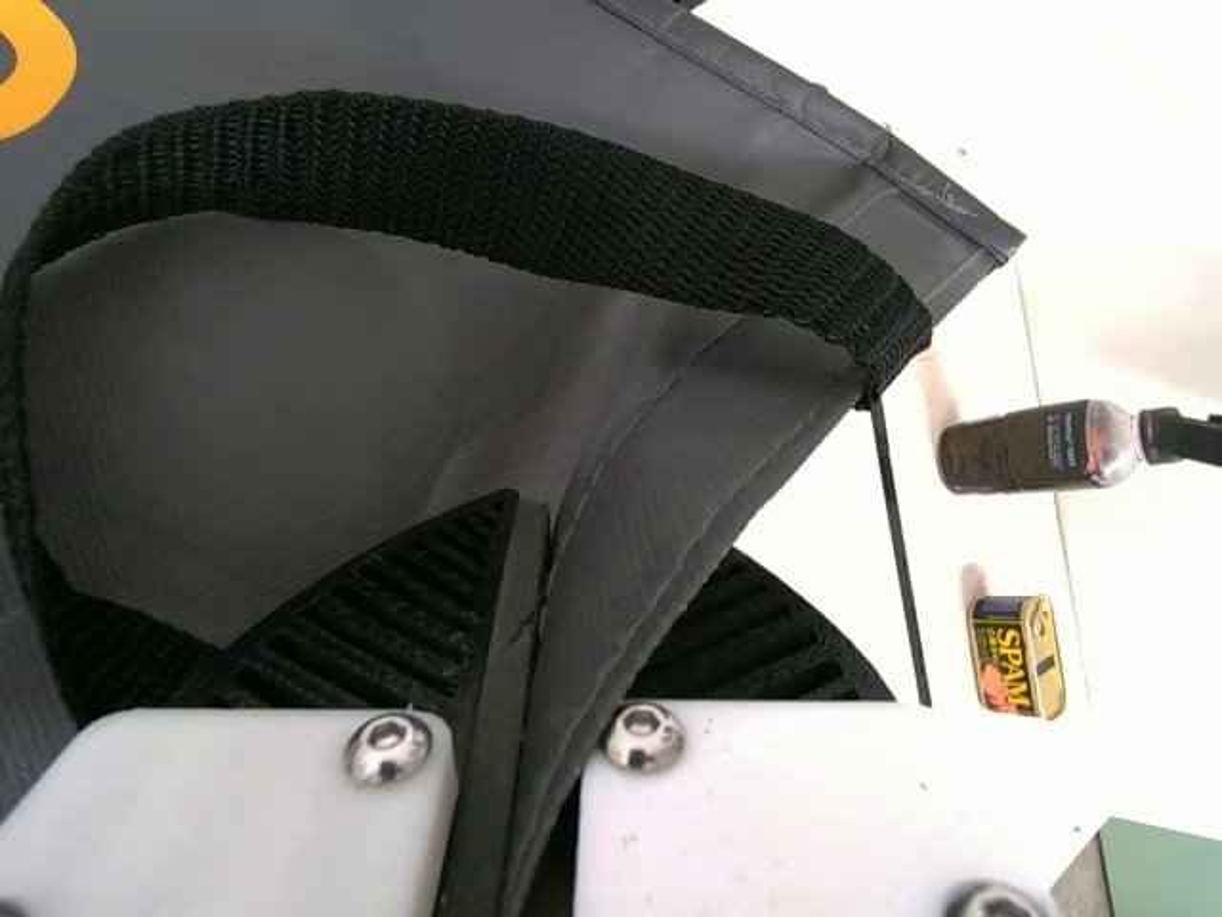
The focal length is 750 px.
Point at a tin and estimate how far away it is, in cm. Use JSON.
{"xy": [1016, 654], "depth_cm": 58.8}
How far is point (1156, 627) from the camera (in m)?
0.692
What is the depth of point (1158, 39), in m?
0.599
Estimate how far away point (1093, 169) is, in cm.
69.7
